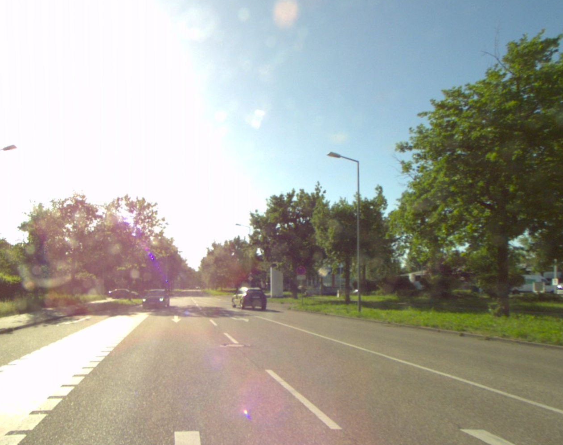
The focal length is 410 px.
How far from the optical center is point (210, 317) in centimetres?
2070

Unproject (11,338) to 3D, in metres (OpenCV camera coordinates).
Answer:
(-9.46, 3.93, 12.07)

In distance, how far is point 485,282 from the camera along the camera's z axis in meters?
32.0

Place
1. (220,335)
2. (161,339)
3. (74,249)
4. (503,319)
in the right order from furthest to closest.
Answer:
(74,249) > (503,319) > (220,335) > (161,339)

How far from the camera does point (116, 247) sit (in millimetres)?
34159

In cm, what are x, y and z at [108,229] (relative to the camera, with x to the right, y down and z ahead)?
(-1922, 42, 4235)

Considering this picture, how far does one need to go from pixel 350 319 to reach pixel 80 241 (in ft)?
97.5

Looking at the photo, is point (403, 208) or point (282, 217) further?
point (282, 217)

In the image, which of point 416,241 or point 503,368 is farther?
point 416,241

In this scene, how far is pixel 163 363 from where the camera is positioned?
8129mm

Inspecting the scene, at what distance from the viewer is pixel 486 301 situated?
3103 cm

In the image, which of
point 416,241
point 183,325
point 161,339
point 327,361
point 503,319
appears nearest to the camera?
point 327,361

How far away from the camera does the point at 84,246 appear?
141 feet

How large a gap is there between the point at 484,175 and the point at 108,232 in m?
30.0

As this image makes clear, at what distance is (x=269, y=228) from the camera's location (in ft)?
123

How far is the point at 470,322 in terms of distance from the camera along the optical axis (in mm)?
17270

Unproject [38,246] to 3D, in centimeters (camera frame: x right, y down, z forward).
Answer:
(-2020, 160, 3016)

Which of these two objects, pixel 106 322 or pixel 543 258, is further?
pixel 106 322

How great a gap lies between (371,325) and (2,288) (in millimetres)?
27493

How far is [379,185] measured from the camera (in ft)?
97.0

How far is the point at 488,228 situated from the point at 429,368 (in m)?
8.33

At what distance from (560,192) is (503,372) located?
309 inches

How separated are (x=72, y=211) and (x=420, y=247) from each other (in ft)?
116
